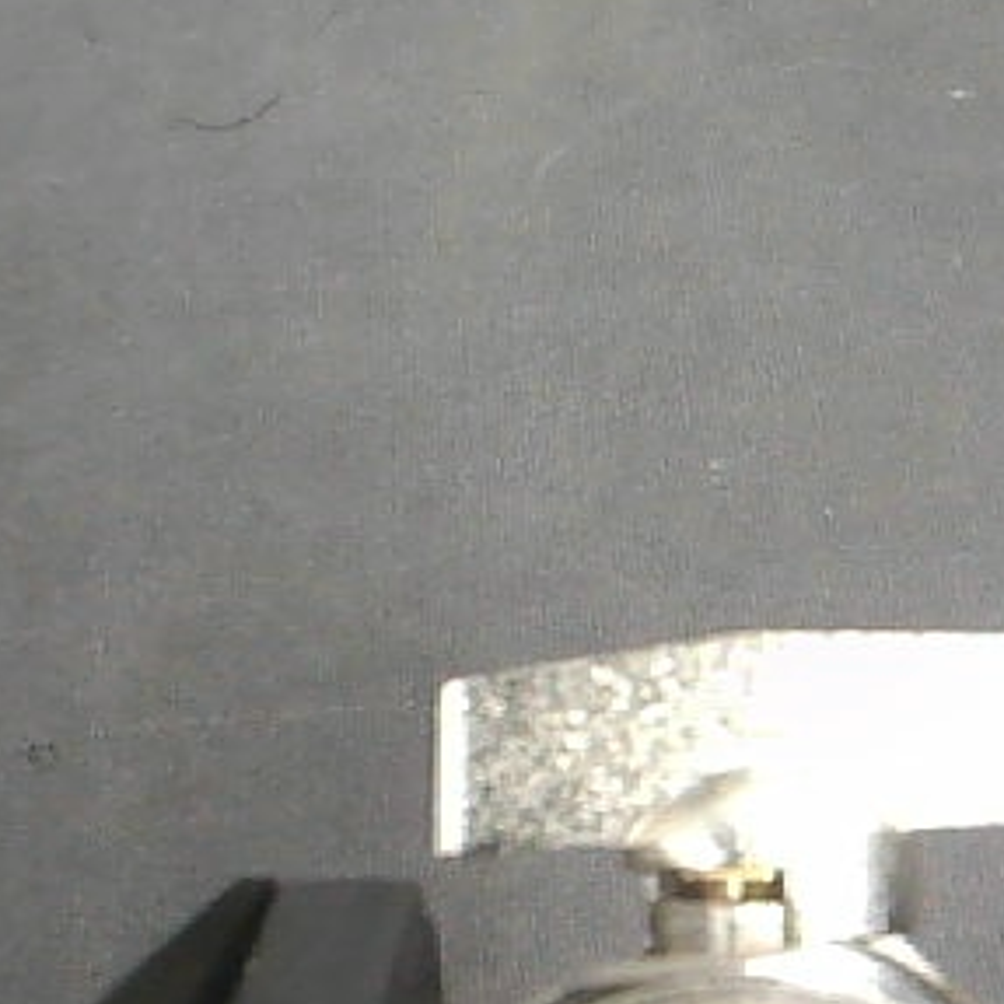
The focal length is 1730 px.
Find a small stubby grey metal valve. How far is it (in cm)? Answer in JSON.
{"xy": [760, 764], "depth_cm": 11.8}
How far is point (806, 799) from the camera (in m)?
0.116
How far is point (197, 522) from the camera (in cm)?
52.8
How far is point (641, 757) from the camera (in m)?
0.120
